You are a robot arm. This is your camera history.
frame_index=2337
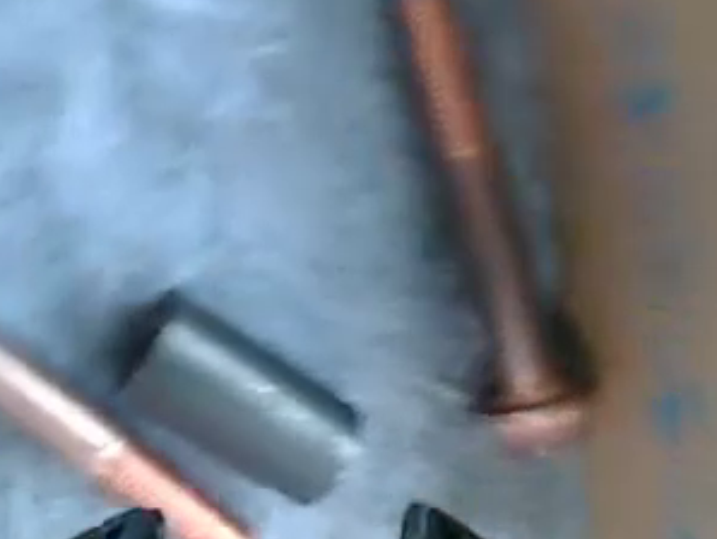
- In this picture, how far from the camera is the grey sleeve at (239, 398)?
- Around 5.8 inches
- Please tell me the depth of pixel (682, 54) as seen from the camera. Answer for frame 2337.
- Around 5.8 inches
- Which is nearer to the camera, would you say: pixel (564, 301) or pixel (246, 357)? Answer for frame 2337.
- Pixel (246, 357)
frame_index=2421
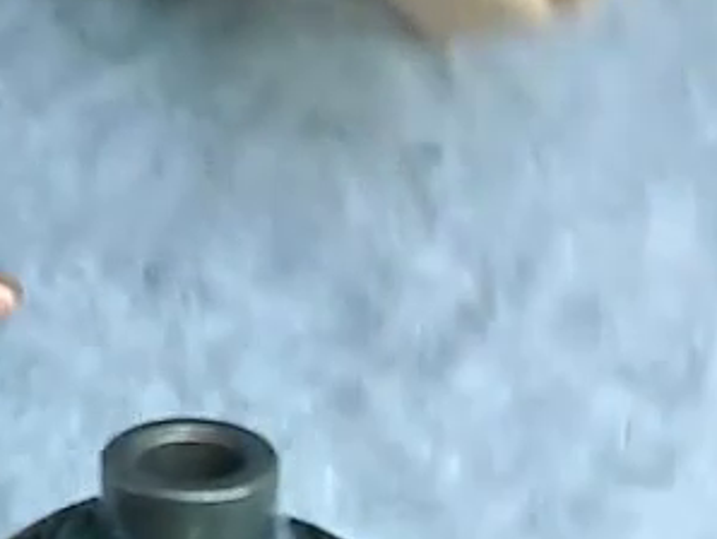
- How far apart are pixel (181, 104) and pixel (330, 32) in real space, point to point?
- Around 1.1 inches
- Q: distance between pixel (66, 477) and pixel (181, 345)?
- Around 1.3 inches
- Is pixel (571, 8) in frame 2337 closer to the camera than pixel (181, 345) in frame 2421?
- Yes
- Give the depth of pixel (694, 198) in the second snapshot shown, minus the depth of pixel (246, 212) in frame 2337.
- 1.8 inches
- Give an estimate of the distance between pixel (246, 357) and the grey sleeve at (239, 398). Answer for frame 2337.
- Around 0.3 inches
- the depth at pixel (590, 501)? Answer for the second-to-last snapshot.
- Around 7.4 inches
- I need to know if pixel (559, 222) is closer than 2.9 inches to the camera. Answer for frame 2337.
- No
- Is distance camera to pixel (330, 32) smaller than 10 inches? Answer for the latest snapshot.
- Yes
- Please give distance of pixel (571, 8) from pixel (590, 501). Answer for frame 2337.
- Around 3.2 inches
